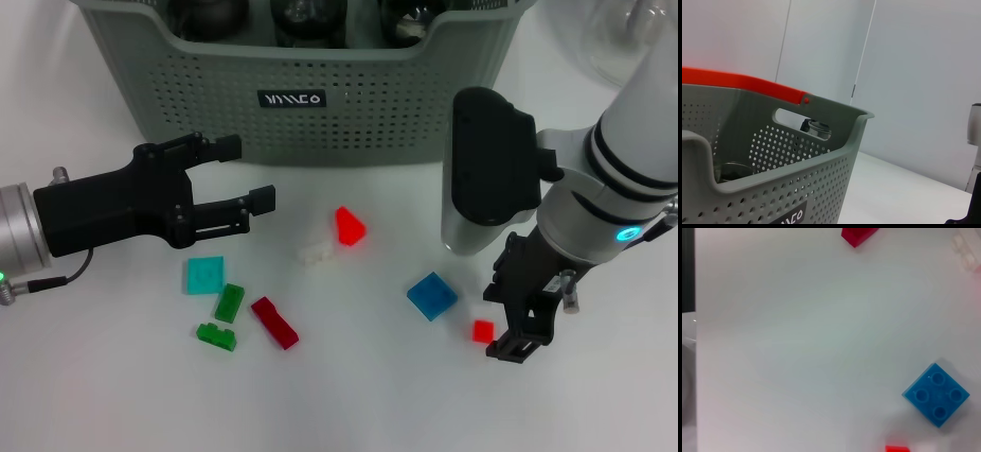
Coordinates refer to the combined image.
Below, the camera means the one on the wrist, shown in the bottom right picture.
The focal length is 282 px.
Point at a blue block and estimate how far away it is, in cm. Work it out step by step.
Pixel: (935, 394)
Edge pixels: (920, 411), (951, 378)
Size in the image = √((951 - 920)² + (411 - 378)²) = 45 px
Real size ≈ 3.1 cm
Distance from the camera = focal length × real size / size in the image = 282 × 3.1 / 45 = 19.4 cm
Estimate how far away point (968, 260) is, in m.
0.20
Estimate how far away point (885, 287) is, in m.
0.21
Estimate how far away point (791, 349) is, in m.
0.21
